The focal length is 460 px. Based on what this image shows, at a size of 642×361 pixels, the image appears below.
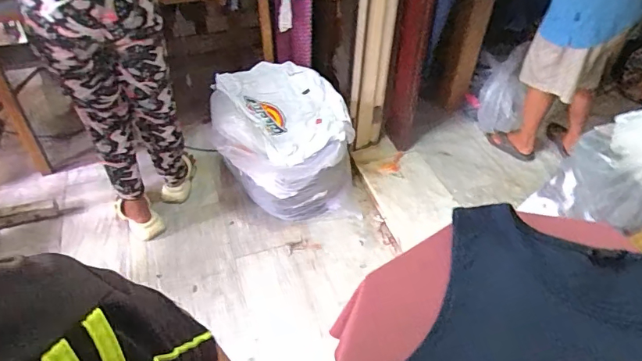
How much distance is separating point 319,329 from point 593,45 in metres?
1.406

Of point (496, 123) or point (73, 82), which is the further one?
point (496, 123)

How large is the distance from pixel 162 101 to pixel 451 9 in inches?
43.89

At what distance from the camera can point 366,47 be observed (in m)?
1.830

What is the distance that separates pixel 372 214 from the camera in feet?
5.938

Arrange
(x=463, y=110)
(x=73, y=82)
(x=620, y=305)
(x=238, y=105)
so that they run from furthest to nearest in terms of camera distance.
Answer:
(x=463, y=110) > (x=238, y=105) > (x=73, y=82) > (x=620, y=305)

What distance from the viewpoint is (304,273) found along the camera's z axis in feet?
5.231

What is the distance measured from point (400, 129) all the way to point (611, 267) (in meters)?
1.457

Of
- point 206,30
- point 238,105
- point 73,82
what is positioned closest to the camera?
point 73,82

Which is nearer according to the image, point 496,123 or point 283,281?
point 283,281

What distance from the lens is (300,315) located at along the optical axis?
59.87 inches

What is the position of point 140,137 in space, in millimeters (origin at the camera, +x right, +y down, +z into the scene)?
(-625, -148, 1585)

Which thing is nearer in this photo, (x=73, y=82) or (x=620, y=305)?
(x=620, y=305)

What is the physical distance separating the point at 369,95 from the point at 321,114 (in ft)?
0.862

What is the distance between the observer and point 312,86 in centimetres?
179.1

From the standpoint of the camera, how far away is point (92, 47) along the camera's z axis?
1.178m

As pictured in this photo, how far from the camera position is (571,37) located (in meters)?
1.637

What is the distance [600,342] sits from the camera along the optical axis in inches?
20.76

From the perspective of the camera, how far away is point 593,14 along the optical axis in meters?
1.568

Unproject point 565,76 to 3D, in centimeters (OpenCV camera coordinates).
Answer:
(92.9, -39.3, 173.1)

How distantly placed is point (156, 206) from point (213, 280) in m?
0.444

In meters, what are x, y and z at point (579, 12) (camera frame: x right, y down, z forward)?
(0.896, -0.580, 1.578)

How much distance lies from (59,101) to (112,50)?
1237 mm
